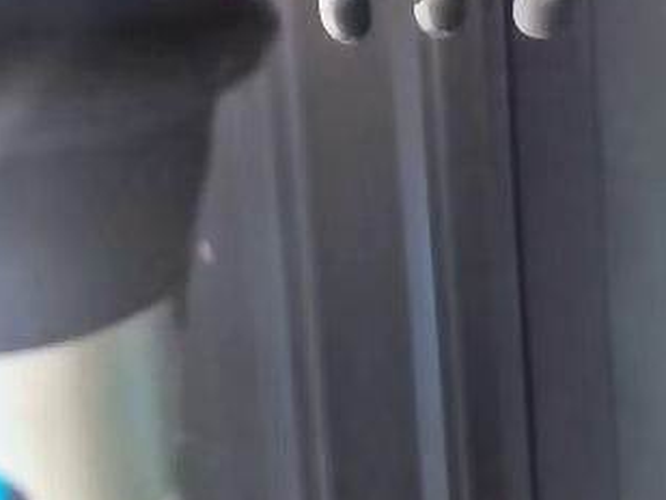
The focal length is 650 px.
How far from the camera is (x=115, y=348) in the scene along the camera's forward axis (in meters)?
0.072

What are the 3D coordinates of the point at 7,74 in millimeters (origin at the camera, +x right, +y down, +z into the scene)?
(-27, -14, 53)

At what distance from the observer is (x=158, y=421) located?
0.081 meters

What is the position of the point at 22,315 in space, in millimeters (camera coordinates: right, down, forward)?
(-31, 6, 67)

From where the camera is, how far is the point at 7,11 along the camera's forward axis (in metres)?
0.049

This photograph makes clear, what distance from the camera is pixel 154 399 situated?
0.079 meters

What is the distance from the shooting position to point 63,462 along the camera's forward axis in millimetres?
76

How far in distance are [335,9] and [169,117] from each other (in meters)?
0.123

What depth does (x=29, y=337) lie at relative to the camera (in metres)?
0.069

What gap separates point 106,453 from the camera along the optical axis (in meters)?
0.077

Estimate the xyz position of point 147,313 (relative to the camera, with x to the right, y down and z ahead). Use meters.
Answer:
(-0.020, 0.007, 0.073)

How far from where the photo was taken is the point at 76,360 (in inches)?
2.80

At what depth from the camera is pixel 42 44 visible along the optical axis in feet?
0.170
